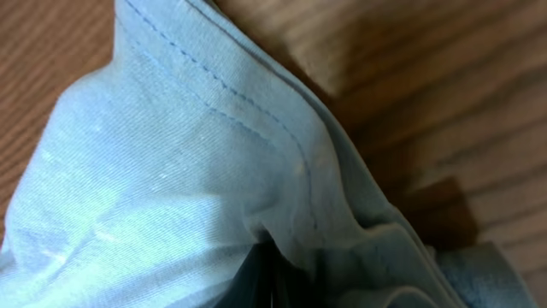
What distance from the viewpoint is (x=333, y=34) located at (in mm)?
72

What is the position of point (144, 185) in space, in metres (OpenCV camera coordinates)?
(-0.045, 0.012, 0.100)

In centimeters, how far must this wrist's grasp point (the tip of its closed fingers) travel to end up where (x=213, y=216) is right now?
2.4

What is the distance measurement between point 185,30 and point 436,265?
0.343 ft

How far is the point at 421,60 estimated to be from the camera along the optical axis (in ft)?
0.228

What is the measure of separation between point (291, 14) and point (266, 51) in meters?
0.013

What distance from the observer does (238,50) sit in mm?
81

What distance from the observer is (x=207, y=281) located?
0.348ft

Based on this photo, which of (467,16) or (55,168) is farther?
(55,168)

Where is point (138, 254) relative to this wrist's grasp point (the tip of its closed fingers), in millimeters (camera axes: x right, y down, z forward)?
(-53, 6, 15)

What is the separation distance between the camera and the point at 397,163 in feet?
0.259

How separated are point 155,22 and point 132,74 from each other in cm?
1.8

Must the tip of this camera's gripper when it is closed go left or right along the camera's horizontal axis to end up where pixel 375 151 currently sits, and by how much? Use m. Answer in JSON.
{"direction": "right", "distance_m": 0.030}

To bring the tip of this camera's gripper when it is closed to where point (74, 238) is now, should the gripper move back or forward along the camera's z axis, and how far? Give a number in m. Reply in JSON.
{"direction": "forward", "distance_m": 0.023}

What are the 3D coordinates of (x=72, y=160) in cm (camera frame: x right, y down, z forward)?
(-7.6, 0.3, 10.5)

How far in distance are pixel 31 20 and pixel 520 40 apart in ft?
0.474

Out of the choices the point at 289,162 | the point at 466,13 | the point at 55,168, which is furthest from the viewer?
the point at 55,168

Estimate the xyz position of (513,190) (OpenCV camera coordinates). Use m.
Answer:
(0.064, 0.010, 0.073)

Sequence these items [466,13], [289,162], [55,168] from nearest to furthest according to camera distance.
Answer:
1. [466,13]
2. [289,162]
3. [55,168]

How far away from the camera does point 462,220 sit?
0.079m

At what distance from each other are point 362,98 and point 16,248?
0.163 meters

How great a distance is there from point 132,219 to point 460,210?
4.37 inches

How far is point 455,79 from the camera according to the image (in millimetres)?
69

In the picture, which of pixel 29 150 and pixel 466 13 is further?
pixel 29 150

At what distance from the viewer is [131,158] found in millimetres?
98

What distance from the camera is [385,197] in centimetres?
8.3
